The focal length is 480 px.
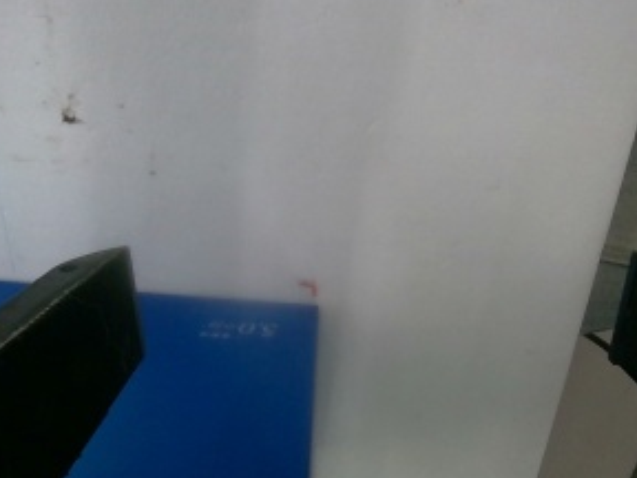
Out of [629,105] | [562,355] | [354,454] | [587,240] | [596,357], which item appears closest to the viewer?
[629,105]

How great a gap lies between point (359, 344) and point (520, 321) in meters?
0.086

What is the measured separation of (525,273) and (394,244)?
69 millimetres

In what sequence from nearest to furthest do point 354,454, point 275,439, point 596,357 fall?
point 275,439 < point 354,454 < point 596,357

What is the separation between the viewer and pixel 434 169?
0.734ft

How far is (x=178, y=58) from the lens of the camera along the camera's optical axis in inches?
8.28

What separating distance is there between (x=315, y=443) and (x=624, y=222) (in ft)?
0.856

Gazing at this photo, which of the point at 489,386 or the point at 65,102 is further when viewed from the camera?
the point at 489,386

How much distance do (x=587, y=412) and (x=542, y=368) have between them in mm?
961

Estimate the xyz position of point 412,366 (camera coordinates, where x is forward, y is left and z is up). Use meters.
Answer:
(0.261, -0.052, -0.070)

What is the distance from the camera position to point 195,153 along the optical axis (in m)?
0.224

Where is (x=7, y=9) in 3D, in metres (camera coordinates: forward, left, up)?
(0.205, 0.131, 0.096)

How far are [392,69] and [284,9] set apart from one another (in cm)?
5.2

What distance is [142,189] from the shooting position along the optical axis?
0.231 m

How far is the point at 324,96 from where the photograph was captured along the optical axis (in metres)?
0.214

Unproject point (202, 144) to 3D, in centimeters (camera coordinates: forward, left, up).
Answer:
(22.3, 5.3, 4.3)

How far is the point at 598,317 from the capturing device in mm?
361

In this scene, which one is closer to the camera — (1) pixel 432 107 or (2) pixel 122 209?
(1) pixel 432 107

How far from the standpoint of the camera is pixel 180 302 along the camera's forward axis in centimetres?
24.3

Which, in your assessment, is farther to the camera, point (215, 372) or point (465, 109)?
point (465, 109)

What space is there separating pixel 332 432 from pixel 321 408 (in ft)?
0.062

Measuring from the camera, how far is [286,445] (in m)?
0.157

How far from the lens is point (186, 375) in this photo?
188 mm
